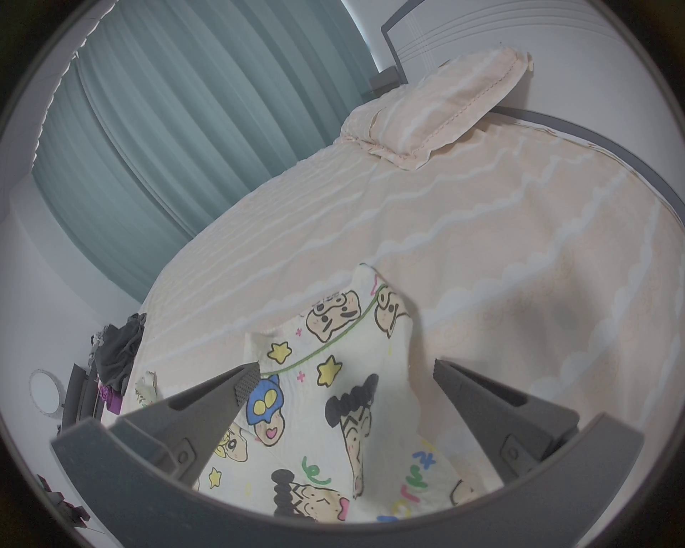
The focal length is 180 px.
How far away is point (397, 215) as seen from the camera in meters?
0.201

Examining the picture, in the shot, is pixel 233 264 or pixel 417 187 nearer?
pixel 417 187

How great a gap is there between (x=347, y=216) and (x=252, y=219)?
1.190 feet

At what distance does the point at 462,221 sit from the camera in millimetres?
155

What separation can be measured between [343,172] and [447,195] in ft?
0.873

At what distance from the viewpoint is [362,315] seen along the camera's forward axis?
0.143 m

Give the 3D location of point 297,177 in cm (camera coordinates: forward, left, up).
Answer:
(57.1, 15.0, 32.5)

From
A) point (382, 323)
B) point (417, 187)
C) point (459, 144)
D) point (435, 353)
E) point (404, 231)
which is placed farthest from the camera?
point (459, 144)

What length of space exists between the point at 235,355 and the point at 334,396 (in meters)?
0.133

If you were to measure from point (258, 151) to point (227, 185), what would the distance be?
1.084 feet

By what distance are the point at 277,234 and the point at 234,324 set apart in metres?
0.177

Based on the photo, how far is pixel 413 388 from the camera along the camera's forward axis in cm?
9.5

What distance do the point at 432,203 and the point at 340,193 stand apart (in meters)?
0.173

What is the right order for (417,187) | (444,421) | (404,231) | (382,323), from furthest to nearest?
(417,187), (404,231), (382,323), (444,421)

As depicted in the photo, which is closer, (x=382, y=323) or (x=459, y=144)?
(x=382, y=323)

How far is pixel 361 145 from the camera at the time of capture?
46.5 cm

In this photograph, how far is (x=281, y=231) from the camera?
0.326 m

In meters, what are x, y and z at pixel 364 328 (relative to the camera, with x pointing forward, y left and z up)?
(0.135, -0.017, -0.041)

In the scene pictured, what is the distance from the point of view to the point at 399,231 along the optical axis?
184 mm

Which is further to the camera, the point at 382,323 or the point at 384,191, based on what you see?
the point at 384,191

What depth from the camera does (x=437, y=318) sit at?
0.376ft

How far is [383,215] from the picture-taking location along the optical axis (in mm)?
212

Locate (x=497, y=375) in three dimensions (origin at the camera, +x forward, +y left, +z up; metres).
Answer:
(0.077, -0.088, -0.057)
